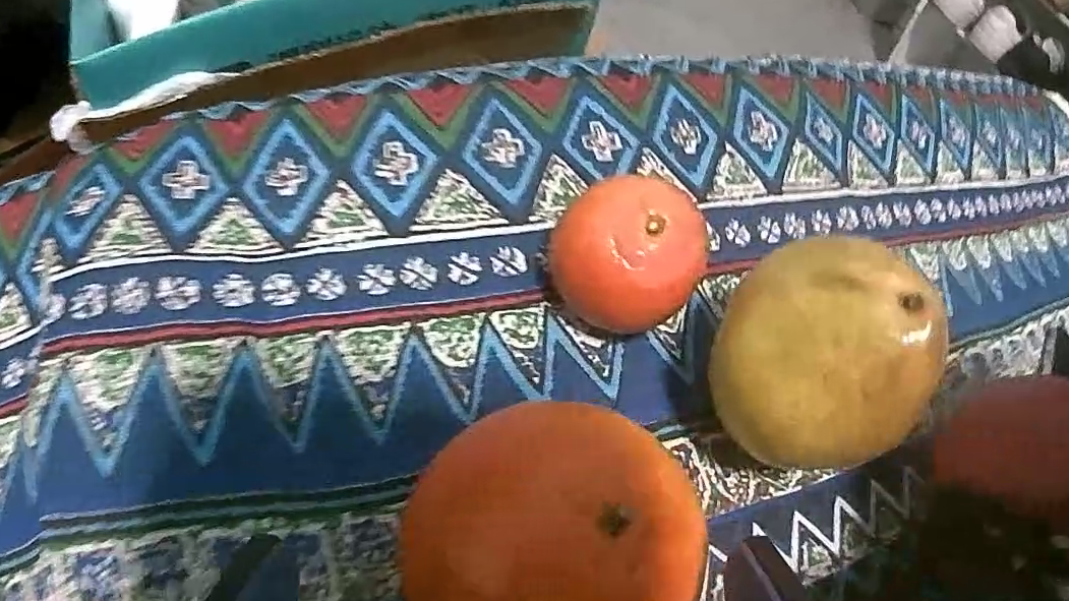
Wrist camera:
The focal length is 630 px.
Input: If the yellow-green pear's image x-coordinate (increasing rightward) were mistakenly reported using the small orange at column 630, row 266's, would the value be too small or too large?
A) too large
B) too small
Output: B
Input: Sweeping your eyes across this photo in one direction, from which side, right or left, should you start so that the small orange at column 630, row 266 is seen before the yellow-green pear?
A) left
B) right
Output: A
